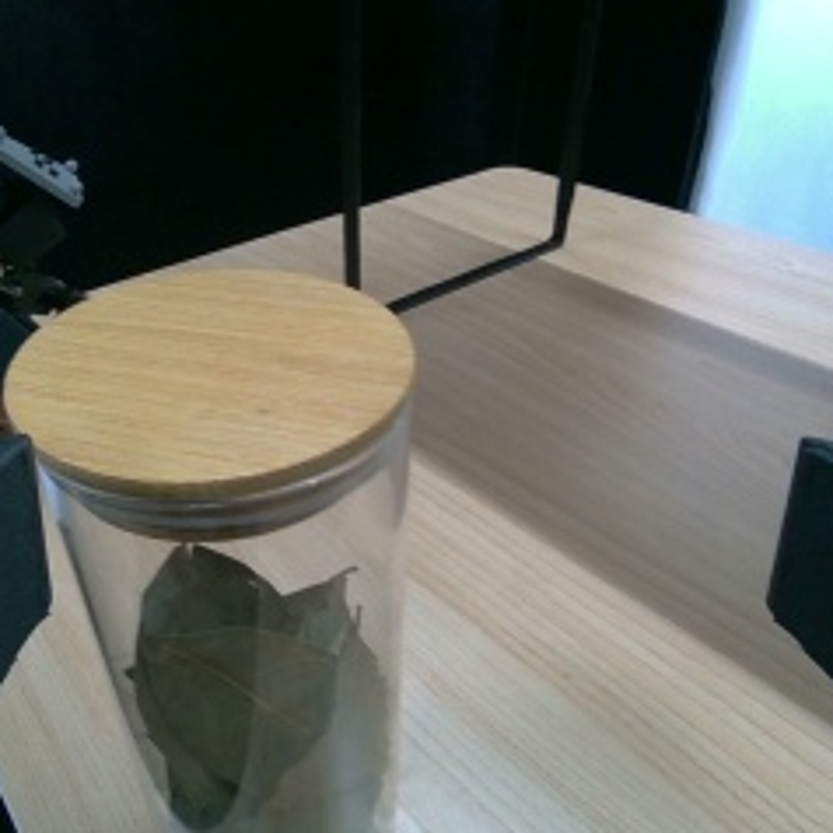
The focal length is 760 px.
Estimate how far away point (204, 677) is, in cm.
12.9
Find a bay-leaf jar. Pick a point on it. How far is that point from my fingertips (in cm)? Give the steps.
Where the fingertips would meet: at (397, 477), depth ≈ 11.2 cm
Bay-leaf jar: at (208, 393), depth ≈ 12.1 cm
Forward = object depth - fingertip depth = 12.1 - 11.2 = 0.9 cm
Right of the fingertips ≈ -2.9 cm
Down from the fingertips ≈ -1.3 cm
Total distance = sqrt(forward^2 + right^2 + down^2) = sqrt(0.9^2 + (-2.9)^2 + (-1.3)^2) = 3.3 cm
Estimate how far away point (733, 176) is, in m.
1.781
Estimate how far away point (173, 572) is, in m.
0.115
